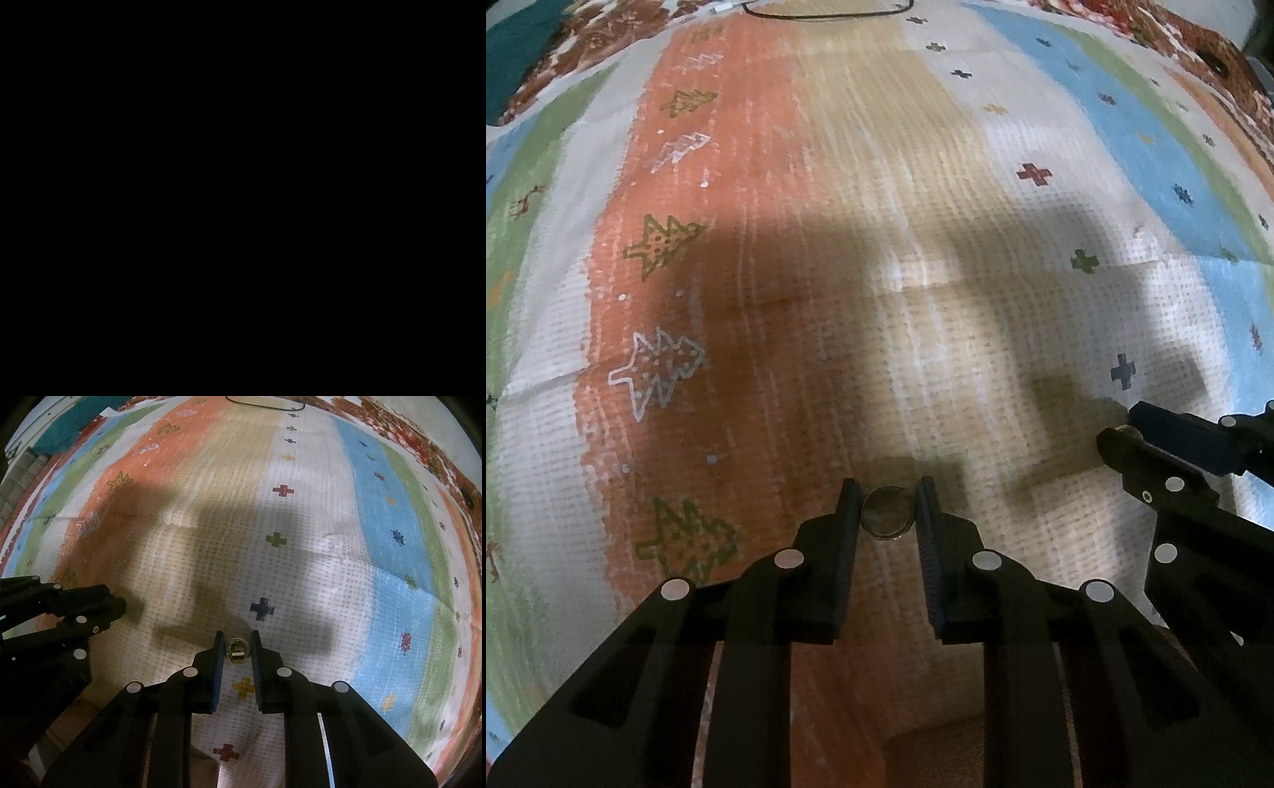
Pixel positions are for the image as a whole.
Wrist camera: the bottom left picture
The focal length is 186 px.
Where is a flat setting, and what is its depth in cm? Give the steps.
Pixel: (237, 652)
Edges: (237, 637), (237, 663)
Apparent size = 663 - 637 = 26 px
Real size ≈ 1.7 cm
Distance = focal length · real size / apparent size = 186 · 1.7 / 26 = 12.2 cm
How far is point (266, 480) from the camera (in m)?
0.155
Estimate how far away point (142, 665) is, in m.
0.113
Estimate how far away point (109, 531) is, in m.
0.139
